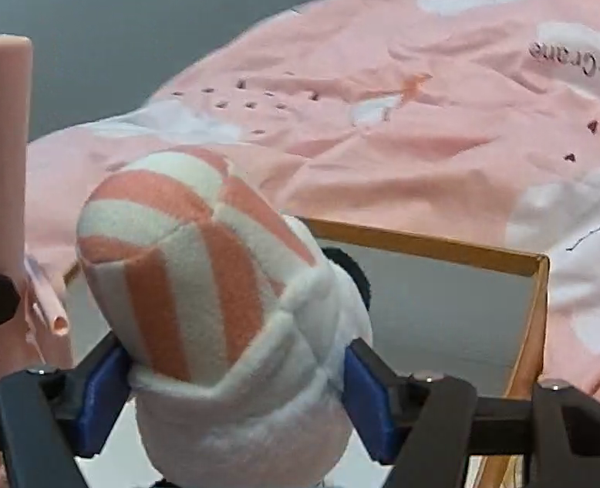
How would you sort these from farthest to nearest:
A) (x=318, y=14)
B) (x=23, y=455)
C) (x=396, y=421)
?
(x=318, y=14) → (x=396, y=421) → (x=23, y=455)

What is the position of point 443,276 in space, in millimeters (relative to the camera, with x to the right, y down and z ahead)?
(85, 19, 337)

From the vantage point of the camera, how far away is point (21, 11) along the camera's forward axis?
1337 millimetres

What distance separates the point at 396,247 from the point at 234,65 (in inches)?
21.86

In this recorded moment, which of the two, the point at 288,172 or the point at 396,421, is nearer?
the point at 396,421

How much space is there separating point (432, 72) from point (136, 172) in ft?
2.023

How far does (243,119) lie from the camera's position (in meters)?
0.684

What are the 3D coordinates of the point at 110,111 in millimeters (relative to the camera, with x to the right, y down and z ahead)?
(-570, -400, 1661)

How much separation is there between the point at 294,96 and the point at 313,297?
629 millimetres

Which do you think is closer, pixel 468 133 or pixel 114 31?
pixel 468 133

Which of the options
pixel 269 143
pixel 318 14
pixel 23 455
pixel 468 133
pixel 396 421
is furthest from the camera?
pixel 318 14

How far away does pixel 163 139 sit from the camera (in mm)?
578

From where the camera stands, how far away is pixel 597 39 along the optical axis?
613mm

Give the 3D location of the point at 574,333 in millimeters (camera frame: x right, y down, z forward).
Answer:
(194, 64, 373)

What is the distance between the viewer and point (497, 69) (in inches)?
26.09

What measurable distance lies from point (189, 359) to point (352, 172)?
410 mm

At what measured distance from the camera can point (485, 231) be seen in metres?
0.452

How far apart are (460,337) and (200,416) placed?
28.5cm

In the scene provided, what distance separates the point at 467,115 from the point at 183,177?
1.731 feet

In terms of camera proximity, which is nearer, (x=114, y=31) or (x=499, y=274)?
(x=499, y=274)

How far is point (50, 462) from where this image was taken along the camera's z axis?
0.220 ft

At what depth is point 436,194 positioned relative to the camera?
0.472 metres

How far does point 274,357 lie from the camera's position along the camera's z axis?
12.0 cm
